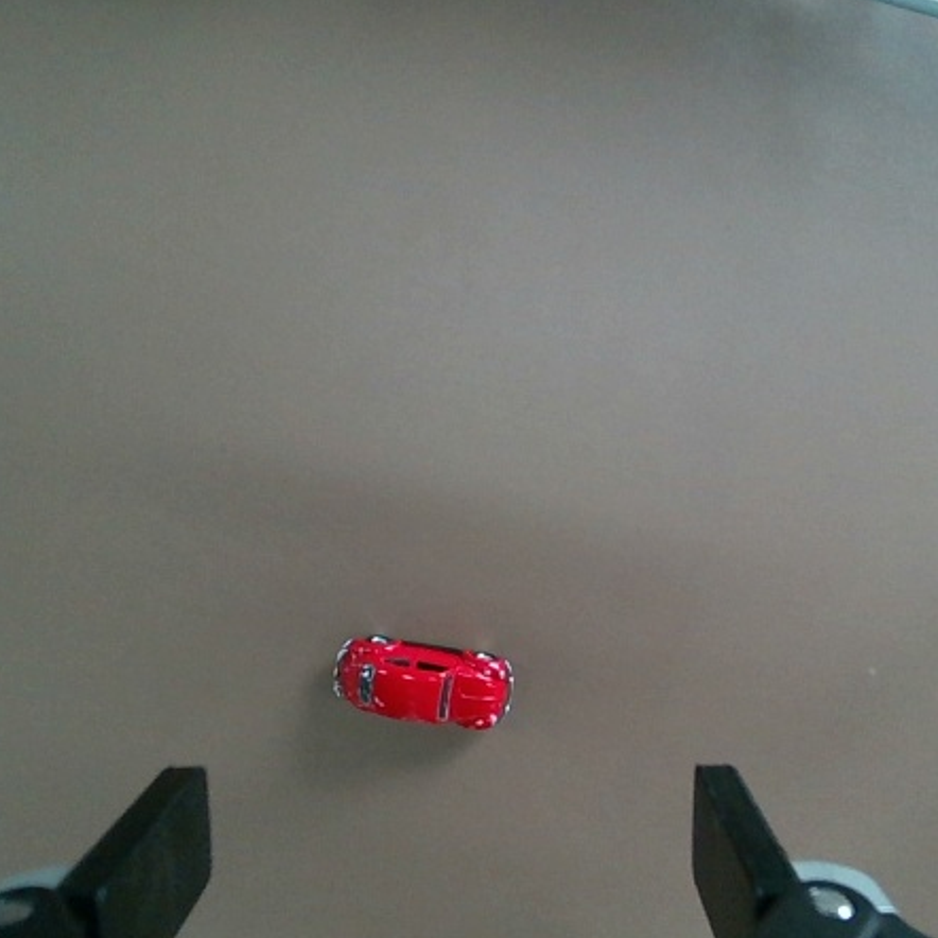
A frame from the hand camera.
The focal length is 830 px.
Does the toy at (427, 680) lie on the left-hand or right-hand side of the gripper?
left
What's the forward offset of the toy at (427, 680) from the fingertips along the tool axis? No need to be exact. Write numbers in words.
thirty-three centimetres
